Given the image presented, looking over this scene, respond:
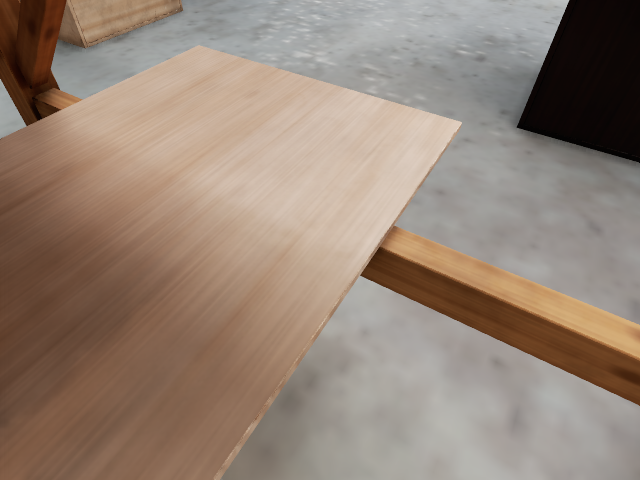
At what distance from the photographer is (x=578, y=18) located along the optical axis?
1.13 metres

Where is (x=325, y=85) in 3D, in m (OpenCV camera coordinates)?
(0.009, -0.247, 0.654)

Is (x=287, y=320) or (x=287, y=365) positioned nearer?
(x=287, y=365)

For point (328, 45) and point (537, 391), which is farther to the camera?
point (328, 45)

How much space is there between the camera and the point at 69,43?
1.82 m

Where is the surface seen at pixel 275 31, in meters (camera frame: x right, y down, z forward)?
(-0.215, -1.006, 1.970)

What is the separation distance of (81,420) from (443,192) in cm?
104.0

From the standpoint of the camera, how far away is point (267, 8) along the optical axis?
2197mm

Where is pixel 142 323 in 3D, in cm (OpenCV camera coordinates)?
(-15.0, 7.1, 34.5)

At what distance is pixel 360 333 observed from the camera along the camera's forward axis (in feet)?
2.74

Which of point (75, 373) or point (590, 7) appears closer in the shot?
point (75, 373)

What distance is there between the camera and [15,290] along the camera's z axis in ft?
1.20

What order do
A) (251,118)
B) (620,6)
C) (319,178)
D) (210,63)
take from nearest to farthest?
(319,178), (251,118), (210,63), (620,6)

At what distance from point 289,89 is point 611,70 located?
1054mm

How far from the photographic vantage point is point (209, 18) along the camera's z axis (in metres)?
2.07

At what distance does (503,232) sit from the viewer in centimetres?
104.7

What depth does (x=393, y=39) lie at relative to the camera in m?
1.93

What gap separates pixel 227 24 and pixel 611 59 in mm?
1644

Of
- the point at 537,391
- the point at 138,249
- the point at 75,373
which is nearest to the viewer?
the point at 75,373

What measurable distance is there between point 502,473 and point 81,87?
1.76 metres

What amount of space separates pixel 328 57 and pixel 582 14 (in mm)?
960

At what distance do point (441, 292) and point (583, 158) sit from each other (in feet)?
3.79

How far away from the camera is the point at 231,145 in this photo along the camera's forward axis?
531 millimetres
